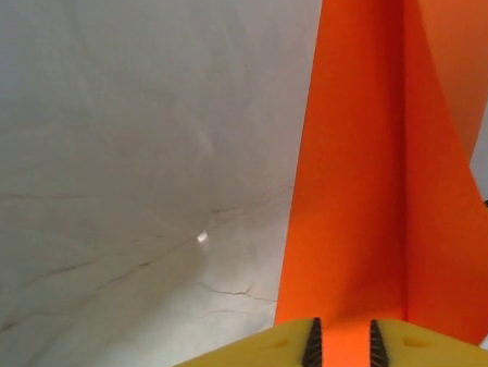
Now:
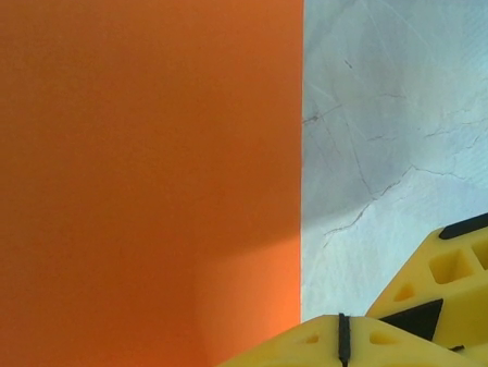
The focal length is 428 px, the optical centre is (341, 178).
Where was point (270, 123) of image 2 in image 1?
[475, 91]
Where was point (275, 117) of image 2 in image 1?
[478, 87]
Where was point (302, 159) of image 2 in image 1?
[481, 125]
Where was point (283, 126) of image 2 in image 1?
[479, 96]
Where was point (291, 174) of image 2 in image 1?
[473, 134]
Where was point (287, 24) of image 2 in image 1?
out of view
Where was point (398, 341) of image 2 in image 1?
on the gripper
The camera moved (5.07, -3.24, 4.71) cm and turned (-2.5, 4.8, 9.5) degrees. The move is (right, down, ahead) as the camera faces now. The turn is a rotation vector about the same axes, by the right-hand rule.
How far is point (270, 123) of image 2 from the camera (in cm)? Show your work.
In image 1: (475, 91)
Lens distortion: small
Without the rotation = (475, 91) rotated by (2.5, -4.8, -9.5) degrees = (421, 56)
Parallax in x = 421 − 270 = 151 px
Pixels from centre = 421 − 341 = 80 px
Depth = (focal length × move right − pixels from centre × move ahead) ÷ parallax = (428 × 5.07 − 80 × 4.71) ÷ 151 = (2169.96 − 376.8) ÷ 151 = 1793.16 ÷ 151 = 11.9 cm
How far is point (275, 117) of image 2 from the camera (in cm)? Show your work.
In image 1: (478, 87)
Lens distortion: small
Without the rotation = (478, 87) rotated by (2.5, -4.8, -9.5) degrees = (423, 51)
Parallax in x = 423 − 275 = 148 px
Pixels from centre = 423 − 341 = 82 px
Depth = (focal length × move right − pixels from centre × move ahead) ÷ parallax = (428 × 5.07 − 82 × 4.71) ÷ 148 = (2169.96 − 386.22) ÷ 148 = 1783.74 ÷ 148 = 12.1 cm
